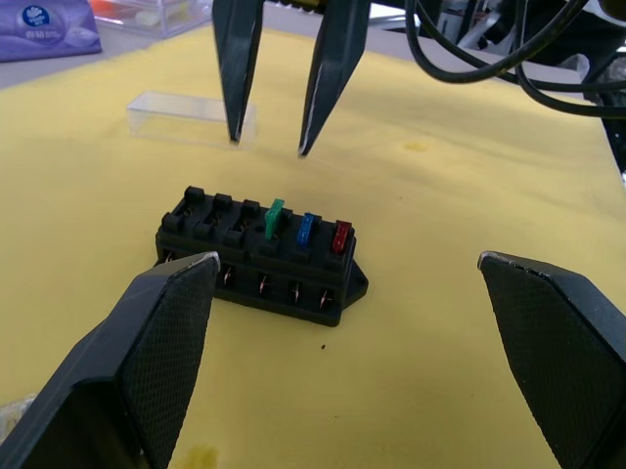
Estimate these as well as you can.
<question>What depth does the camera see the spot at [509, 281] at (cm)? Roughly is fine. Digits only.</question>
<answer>9</answer>
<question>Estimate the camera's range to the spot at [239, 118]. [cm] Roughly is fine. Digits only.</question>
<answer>13</answer>
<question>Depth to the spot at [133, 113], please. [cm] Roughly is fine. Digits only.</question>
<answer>29</answer>
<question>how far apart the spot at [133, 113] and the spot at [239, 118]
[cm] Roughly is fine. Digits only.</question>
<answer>21</answer>
